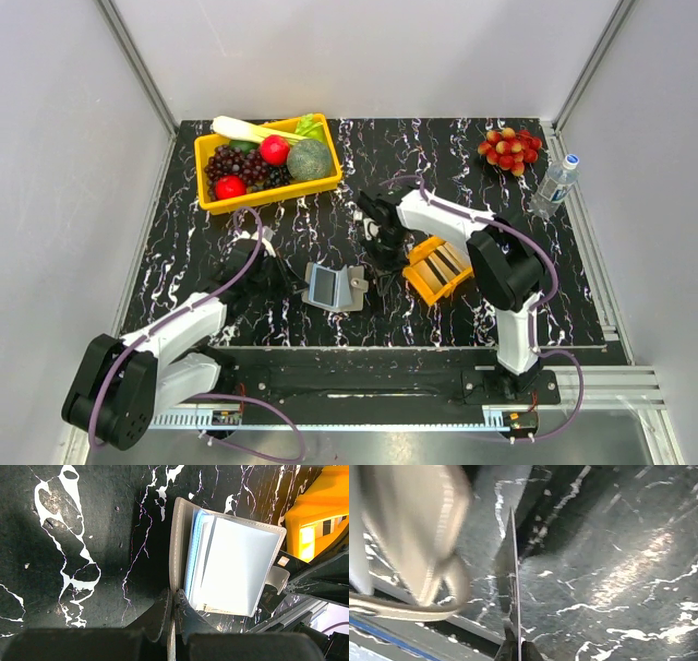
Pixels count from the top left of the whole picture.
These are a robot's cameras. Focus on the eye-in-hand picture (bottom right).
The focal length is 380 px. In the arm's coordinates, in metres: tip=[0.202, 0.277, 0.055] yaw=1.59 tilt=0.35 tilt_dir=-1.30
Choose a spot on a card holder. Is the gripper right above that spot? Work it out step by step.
Card holder: at (369, 472)
Spot straight below the gripper: (557, 560)
Error right in the image ≈ -0.062 m
Error up in the image ≈ 0.054 m
Image right, in the arm's axes = (cos(yaw), sin(yaw)) = (cos(1.59), sin(1.59)) = (-0.019, 1.000)
Image up, in the arm's axes = (-sin(yaw), cos(yaw)) = (-1.000, -0.019)
Move = error right × image right + error up × image up = -0.062 × (-0.019, 1.000) + 0.054 × (-1.000, -0.019) = (-0.053, -0.063) m
Target = tip + move = (0.202, 0.277) + (-0.053, -0.063) = (0.149, 0.214) m
Distance to move = √((-0.053)² + (-0.063)²) = 0.082 m
Lined up (within 0.02 m)? 0.082 ≥ 0.02, so no
